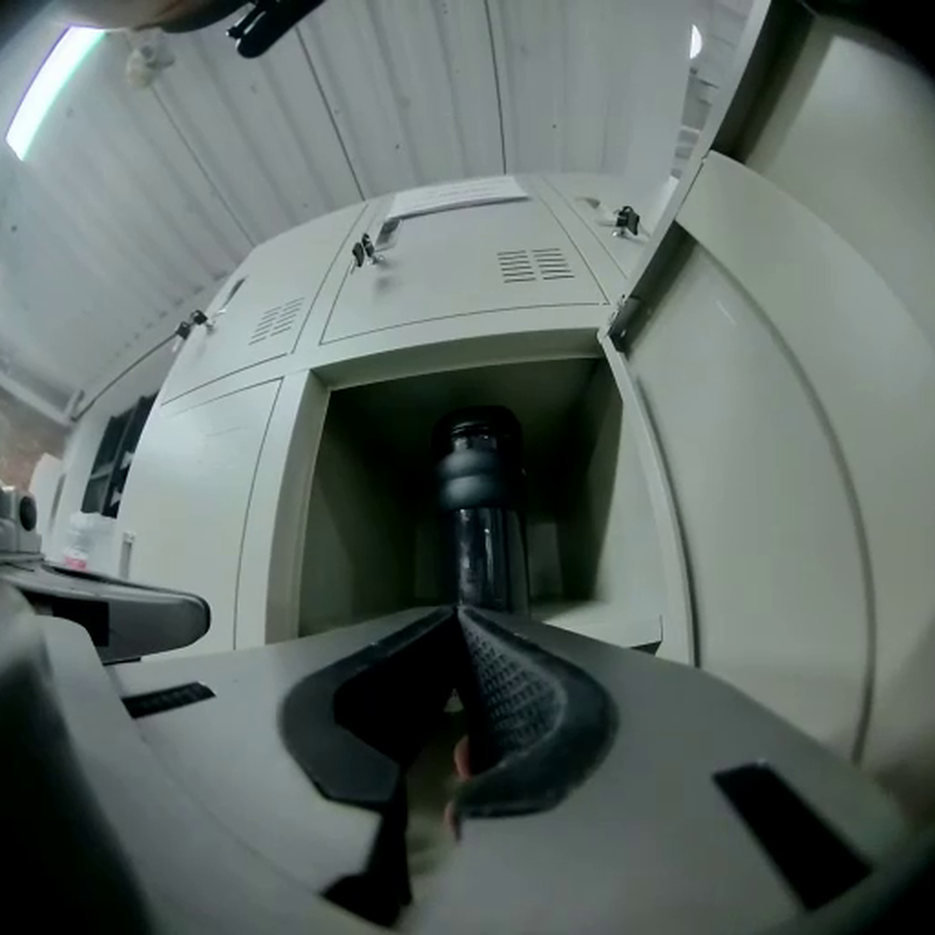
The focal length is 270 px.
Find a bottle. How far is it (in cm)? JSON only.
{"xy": [486, 512], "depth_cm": 22.5}
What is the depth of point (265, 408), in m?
0.21
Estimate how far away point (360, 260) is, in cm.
24.3
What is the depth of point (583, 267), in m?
0.22
